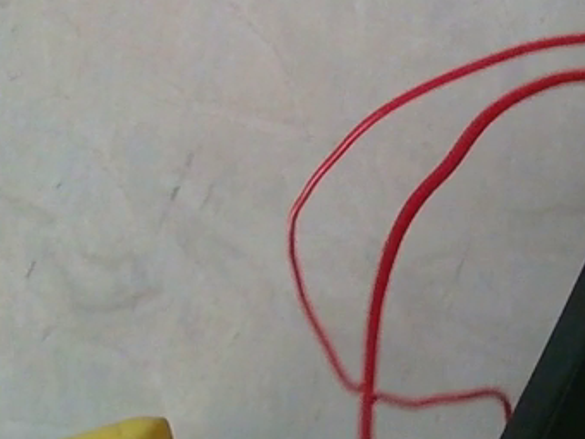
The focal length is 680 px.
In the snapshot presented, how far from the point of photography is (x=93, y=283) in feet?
1.227

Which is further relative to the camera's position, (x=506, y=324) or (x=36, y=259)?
(x=36, y=259)

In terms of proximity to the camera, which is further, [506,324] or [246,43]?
[246,43]

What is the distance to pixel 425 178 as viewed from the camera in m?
0.267

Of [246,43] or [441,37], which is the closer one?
[441,37]

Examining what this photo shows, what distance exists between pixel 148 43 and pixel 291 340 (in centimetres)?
19.5

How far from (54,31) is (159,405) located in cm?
25.4

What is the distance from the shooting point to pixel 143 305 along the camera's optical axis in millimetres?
348

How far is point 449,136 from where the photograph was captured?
0.264 metres

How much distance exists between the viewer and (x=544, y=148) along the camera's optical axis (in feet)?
0.787

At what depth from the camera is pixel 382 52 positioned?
0.292 metres

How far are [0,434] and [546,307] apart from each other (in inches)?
12.16

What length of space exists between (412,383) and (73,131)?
0.260m

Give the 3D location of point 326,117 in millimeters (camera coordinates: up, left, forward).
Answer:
(46, -16, 303)

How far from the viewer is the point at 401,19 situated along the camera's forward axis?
28.9cm

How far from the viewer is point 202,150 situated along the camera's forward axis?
345 millimetres

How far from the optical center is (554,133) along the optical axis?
0.238 meters

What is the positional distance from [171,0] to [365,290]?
21.0cm

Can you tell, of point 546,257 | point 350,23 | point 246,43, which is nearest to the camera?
point 546,257

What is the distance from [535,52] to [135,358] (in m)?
0.235

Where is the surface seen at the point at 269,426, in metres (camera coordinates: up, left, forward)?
(-0.086, 0.009, 0.289)

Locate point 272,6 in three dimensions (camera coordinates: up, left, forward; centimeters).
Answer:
(10.6, 0.9, 33.7)

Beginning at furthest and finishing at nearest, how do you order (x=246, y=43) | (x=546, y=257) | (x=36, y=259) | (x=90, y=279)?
(x=36, y=259)
(x=90, y=279)
(x=246, y=43)
(x=546, y=257)
